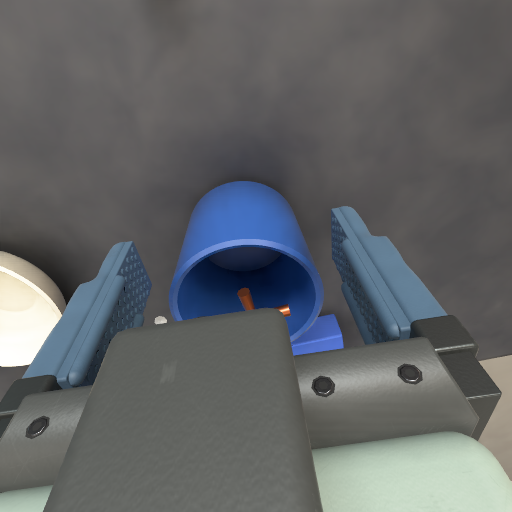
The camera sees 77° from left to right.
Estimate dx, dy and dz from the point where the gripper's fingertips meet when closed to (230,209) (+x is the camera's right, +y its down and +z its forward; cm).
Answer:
(-0.3, -2.0, 0.4)

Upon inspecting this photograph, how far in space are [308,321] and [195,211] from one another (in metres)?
0.091

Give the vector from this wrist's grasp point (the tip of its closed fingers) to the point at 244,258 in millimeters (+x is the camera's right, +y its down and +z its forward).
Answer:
(2, 5, 68)

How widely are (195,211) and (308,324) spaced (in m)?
0.092

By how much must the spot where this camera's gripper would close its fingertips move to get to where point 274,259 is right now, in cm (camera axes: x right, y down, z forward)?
(2.3, 0.6, 7.0)

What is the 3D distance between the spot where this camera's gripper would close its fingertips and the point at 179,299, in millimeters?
38

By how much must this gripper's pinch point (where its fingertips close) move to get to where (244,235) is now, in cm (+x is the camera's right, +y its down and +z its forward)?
(0.5, -0.5, -1.9)

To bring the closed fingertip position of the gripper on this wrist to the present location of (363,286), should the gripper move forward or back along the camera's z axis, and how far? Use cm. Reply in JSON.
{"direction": "back", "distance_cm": 5.2}

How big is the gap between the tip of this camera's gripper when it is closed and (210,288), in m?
0.056

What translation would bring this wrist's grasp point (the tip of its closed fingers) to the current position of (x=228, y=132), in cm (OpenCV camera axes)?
(-0.6, -6.7, 2.5)

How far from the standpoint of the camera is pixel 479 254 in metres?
0.245

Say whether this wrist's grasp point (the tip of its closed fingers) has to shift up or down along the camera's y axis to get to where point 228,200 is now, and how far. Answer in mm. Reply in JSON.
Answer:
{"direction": "up", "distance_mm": 26}

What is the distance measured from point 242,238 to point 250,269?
9.7 centimetres

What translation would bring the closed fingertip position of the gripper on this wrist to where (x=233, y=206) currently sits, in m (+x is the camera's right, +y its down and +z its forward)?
(-0.002, -0.022, 0.007)

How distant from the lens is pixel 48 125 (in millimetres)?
175

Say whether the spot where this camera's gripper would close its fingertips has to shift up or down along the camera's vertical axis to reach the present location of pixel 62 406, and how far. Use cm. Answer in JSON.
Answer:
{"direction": "down", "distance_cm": 3.7}

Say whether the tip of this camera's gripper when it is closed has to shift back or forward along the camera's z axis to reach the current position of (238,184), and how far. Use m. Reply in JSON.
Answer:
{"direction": "forward", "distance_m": 0.032}

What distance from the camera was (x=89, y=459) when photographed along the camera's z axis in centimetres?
3.9

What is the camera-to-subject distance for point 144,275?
0.519 feet

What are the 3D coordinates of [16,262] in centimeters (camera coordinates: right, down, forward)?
(-14.8, 0.4, 19.8)
